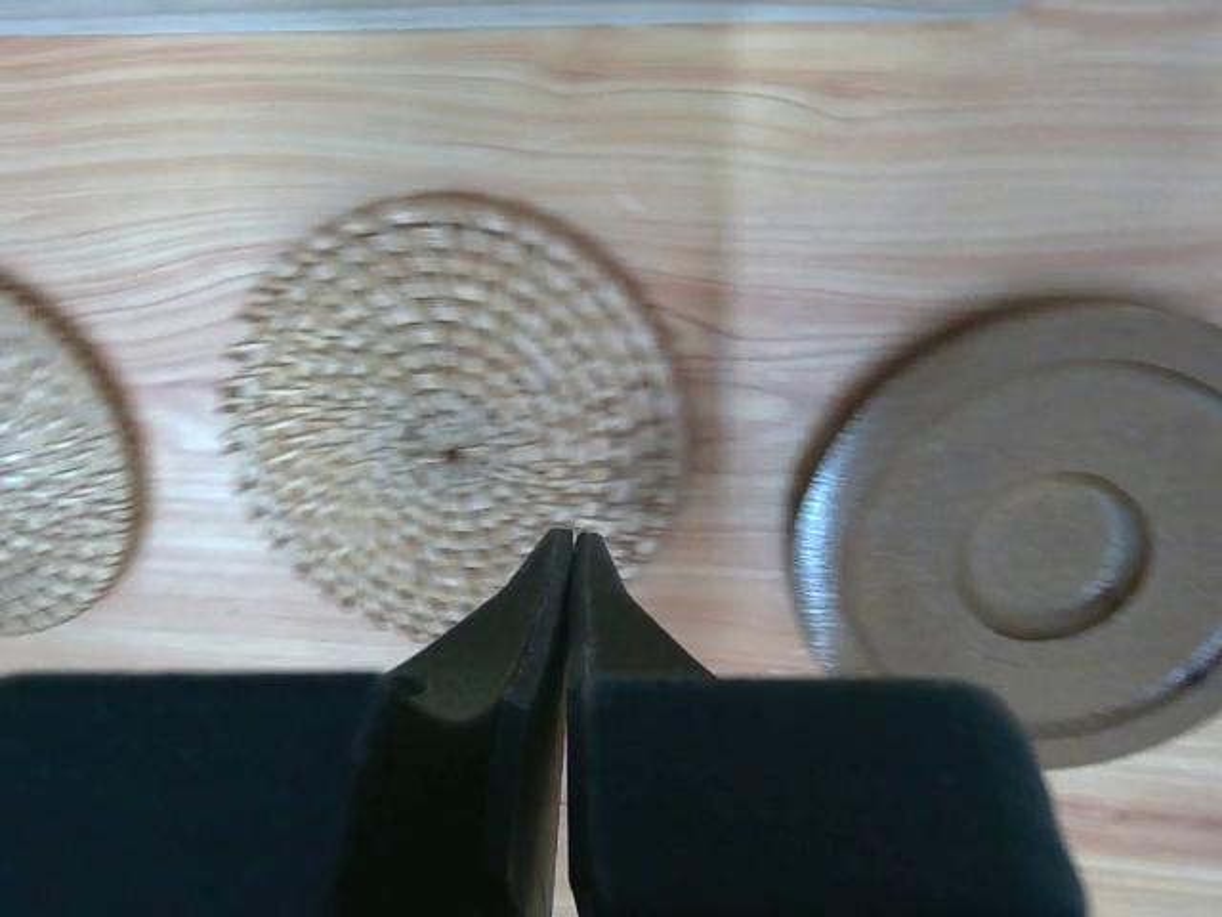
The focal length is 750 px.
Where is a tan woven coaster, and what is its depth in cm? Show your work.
Pixel: (451, 386)
Edges: (238, 475), (657, 337)
Size in pixels = √((657 − 238)² + (475 − 337)²) = 441 px
Real size ≈ 10.3 cm
Depth = focal length × real size / size in pixels = 750 × 10.3 / 441 = 17.5 cm
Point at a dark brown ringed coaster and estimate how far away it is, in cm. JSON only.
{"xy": [1007, 524], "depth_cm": 16.0}
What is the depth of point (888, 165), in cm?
14.5
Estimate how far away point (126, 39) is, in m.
0.150
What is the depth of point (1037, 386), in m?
0.148
